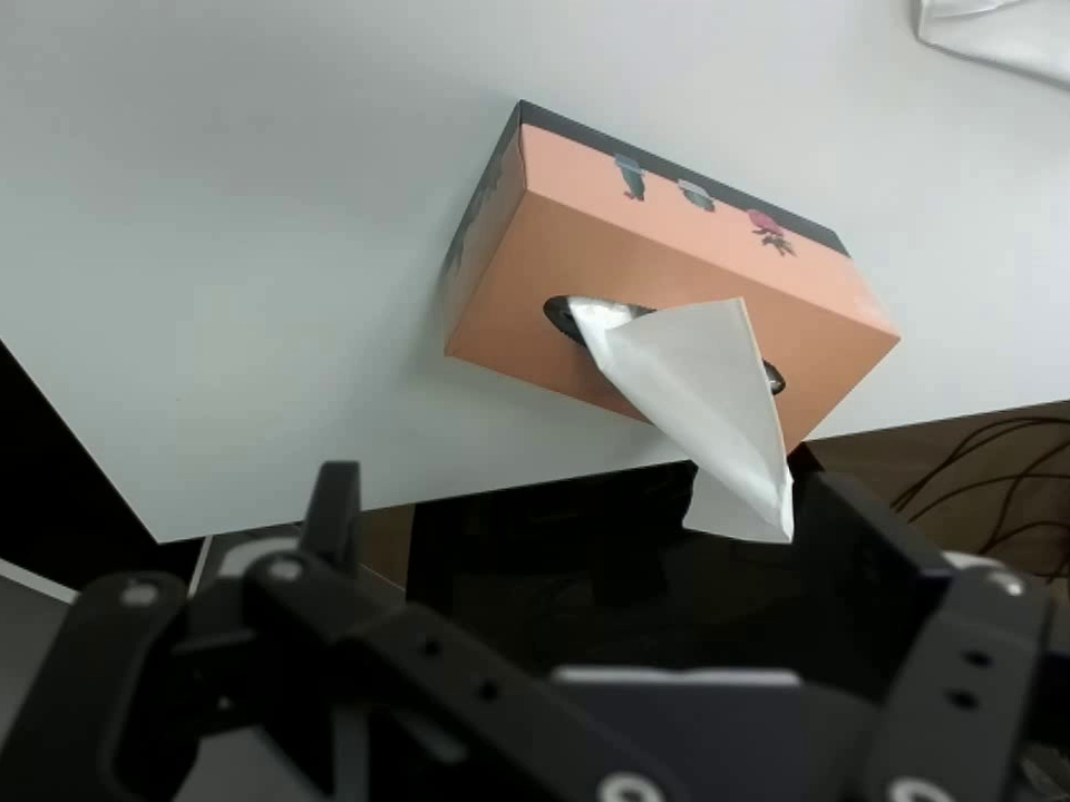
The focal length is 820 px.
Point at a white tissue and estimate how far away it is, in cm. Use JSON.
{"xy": [675, 354], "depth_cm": 41.9}
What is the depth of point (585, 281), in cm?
44.7
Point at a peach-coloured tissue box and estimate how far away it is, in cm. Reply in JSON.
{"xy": [596, 221], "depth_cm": 42.4}
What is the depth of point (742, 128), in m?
0.510
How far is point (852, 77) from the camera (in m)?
0.487
